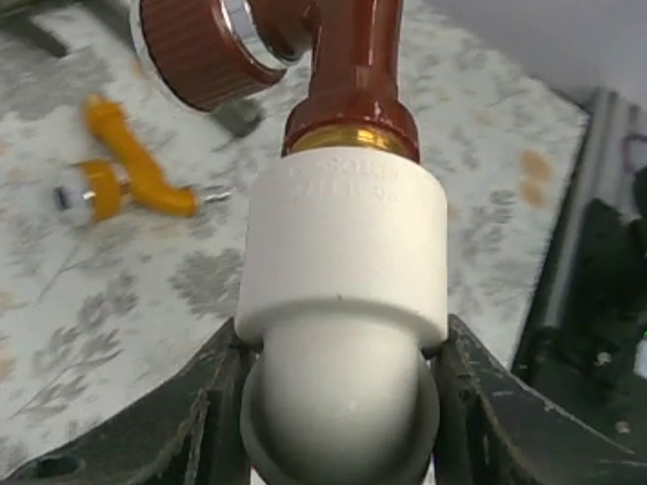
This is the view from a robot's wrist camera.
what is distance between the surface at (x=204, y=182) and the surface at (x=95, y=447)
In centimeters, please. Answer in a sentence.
The direct distance between the surface at (x=204, y=182) and the surface at (x=95, y=447) works out to 43.6 centimeters.
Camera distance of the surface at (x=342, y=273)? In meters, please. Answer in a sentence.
Measured from the camera, the surface at (x=342, y=273) is 0.111 meters away.
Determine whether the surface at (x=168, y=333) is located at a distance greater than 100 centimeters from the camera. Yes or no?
No.
